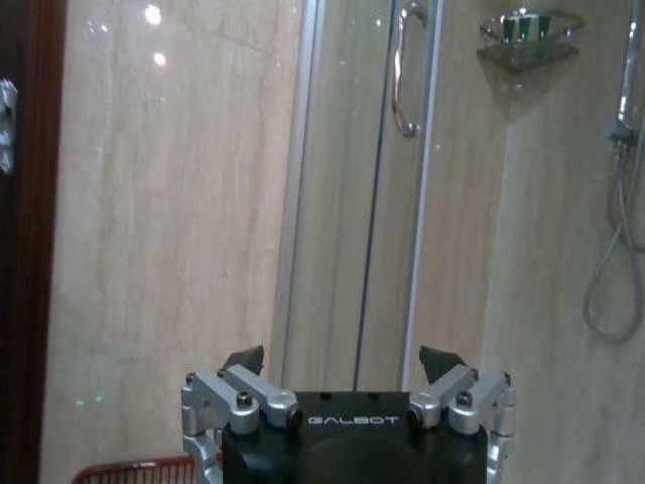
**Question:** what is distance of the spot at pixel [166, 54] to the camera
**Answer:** ~29.7 inches.

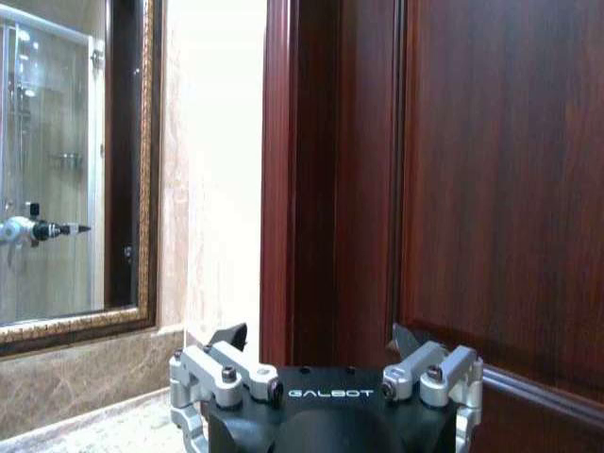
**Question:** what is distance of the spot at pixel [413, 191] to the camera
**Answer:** ~18.1 inches.

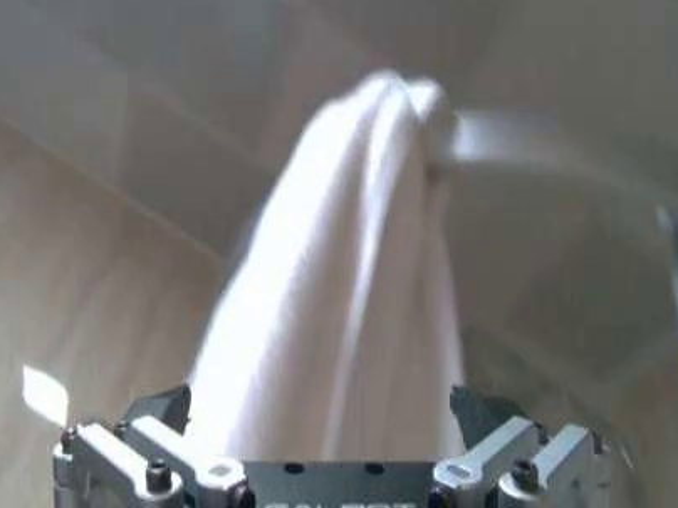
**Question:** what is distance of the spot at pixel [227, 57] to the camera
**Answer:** ~43.2 inches.

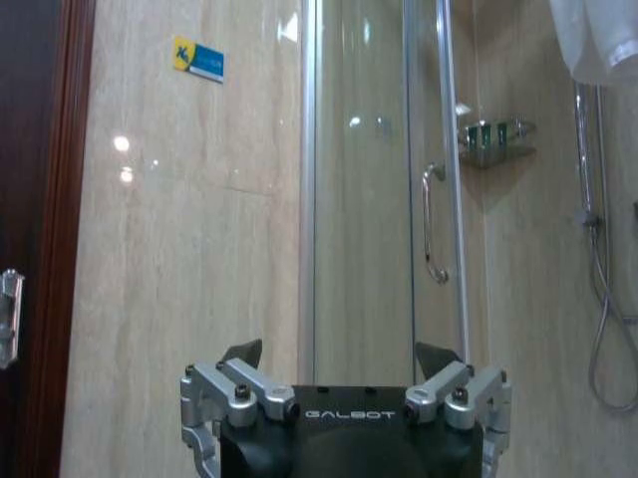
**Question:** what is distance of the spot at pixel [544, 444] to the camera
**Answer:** ~42.3 inches.

